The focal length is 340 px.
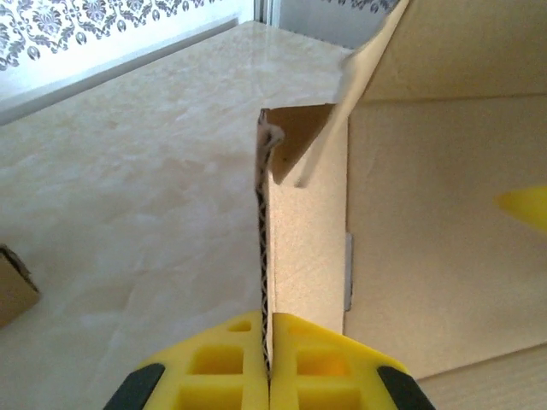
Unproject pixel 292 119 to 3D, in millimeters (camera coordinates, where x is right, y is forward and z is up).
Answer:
(7, 95, 25)

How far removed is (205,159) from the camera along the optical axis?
1.061ft

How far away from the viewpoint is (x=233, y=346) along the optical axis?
0.235 ft

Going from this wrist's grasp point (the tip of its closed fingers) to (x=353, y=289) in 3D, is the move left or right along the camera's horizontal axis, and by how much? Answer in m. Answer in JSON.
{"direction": "right", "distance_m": 0.038}

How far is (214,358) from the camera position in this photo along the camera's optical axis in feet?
0.24

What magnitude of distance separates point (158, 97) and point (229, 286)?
0.27m

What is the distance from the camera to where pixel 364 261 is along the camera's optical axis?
0.15 m

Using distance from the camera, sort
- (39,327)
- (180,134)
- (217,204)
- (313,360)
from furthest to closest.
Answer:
(180,134), (217,204), (39,327), (313,360)

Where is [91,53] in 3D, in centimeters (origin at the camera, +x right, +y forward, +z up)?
(-22.3, 41.9, 19.5)

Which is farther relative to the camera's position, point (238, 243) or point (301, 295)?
point (238, 243)

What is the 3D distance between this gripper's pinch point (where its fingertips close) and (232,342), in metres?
0.02

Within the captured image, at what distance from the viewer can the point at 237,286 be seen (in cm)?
23.0

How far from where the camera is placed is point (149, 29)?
1.555ft

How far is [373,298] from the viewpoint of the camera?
0.514 ft

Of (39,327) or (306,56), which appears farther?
(306,56)

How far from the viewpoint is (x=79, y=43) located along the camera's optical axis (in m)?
0.40

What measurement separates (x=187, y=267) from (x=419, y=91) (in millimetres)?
182

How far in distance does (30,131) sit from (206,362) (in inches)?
14.51

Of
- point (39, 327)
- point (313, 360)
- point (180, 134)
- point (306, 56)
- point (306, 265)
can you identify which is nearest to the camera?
point (313, 360)

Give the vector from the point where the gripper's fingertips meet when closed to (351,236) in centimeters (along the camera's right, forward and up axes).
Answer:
(3.5, 5.1, 2.2)

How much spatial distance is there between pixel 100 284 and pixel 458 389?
22.6 cm

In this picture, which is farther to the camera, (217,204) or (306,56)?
(306,56)

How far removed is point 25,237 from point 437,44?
0.28m

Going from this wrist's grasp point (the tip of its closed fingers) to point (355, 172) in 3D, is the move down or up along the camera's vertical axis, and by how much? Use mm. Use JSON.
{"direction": "up", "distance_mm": 48}

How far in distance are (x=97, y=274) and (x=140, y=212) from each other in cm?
6.1

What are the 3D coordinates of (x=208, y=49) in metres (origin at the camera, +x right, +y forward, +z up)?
(-0.088, 0.500, 0.236)

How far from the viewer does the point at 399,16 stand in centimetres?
9.9
